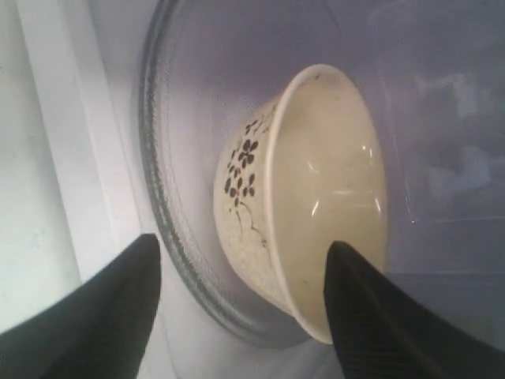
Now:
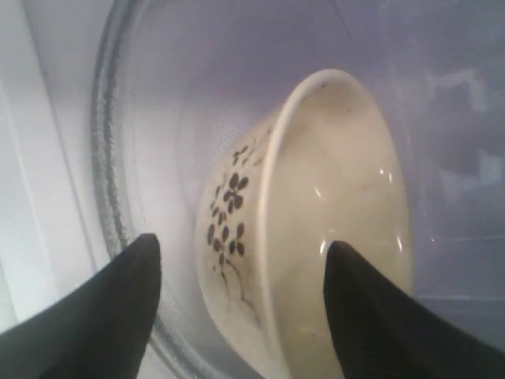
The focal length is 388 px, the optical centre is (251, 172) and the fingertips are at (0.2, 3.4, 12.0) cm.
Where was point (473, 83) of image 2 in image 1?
[460, 86]
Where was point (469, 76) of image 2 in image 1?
[457, 79]
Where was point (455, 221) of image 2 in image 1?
[436, 206]
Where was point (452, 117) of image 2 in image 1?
[438, 115]
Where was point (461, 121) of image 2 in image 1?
[446, 120]
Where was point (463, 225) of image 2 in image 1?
[443, 210]
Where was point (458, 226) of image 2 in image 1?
[439, 210]
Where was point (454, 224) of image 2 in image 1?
[435, 209]
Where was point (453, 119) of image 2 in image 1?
[439, 117]
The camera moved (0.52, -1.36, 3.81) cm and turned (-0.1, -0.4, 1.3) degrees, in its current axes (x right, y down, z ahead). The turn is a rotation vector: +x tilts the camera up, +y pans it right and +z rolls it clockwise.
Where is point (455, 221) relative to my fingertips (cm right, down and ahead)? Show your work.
Same point in image 1: (436, 206)
Lens distortion: small
Corrected for the turn = (436, 206) rotated by (0.1, 0.4, -1.3) degrees = (440, 201)
Shift in y = 201 - 221 = -20 px
Pixels from centre = 201 - 172 = 29 px
Depth = (focal length * move down - pixels from centre * move ahead) / shift = (388 * (-1.36) - 29 * 3.81) / (-20) = (-527.68 - 110.49) / (-20) = -638.17 / (-20) = 31.9 cm
Right of the camera: about 16.6 cm
Down from the camera: about 4.0 cm
Offset = (right, down, depth) - fingertips = (16.6, 4.0, 31.9) - (0.2, 3.4, 12.0) = (16.4, 0.6, 19.9) cm
Between the fingers? no
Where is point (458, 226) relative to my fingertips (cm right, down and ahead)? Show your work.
Same point in image 1: (439, 210)
Lens distortion: small
Corrected for the turn = (439, 210) rotated by (0.1, 0.4, -1.3) degrees = (443, 205)
Shift in y = 205 - 226 = -21 px
Pixels from centre = 205 - 172 = 33 px
Depth = (focal length * move down - pixels from centre * move ahead) / shift = (388 * (-1.36) - 33 * 3.81) / (-21) = (-527.68 - 125.73) / (-21) = -653.41 / (-21) = 31.1 cm
Right of the camera: about 16.4 cm
Down from the camera: about 4.3 cm
Offset = (right, down, depth) - fingertips = (16.4, 4.3, 31.1) - (0.2, 3.4, 12.0) = (16.2, 0.9, 19.1) cm
Between the fingers? no
